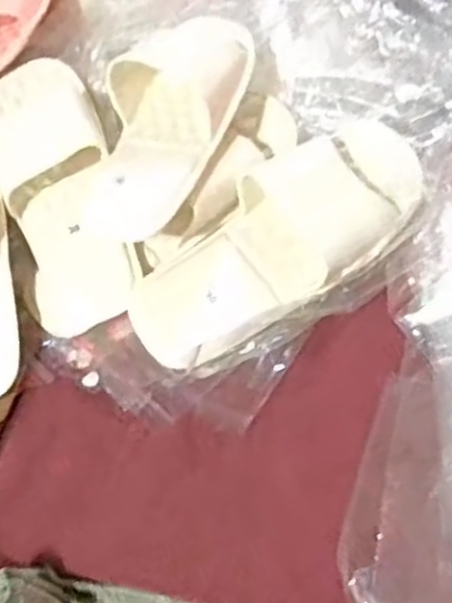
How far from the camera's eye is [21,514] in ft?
1.791

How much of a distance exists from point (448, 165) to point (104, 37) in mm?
336

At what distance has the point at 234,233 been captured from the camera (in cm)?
62.1

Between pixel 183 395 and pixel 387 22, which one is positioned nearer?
pixel 183 395

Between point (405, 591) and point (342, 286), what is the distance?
9.26 inches

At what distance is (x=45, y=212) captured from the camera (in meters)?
0.641

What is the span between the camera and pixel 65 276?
635 millimetres

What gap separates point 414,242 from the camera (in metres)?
0.593

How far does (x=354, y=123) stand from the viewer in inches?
25.74

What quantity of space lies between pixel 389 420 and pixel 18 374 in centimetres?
30.4

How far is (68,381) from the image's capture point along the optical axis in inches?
23.26

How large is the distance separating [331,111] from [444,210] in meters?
0.150

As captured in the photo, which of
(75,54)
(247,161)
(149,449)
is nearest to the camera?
(149,449)

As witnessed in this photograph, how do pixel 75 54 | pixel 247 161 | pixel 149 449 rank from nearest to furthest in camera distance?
pixel 149 449 → pixel 247 161 → pixel 75 54

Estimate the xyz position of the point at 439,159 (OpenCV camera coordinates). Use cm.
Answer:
(18.4, -12.2, 62.2)

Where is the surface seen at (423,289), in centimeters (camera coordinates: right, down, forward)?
(15.7, -0.9, 57.4)

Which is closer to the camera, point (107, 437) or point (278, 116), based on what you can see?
point (107, 437)

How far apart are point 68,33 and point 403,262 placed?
383mm

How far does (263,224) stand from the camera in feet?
1.963

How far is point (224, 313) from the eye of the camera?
22.92 inches

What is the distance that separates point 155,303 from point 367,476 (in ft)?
0.713

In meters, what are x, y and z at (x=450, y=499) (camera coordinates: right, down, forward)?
(0.150, 0.132, 0.476)

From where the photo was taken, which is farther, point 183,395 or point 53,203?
point 53,203
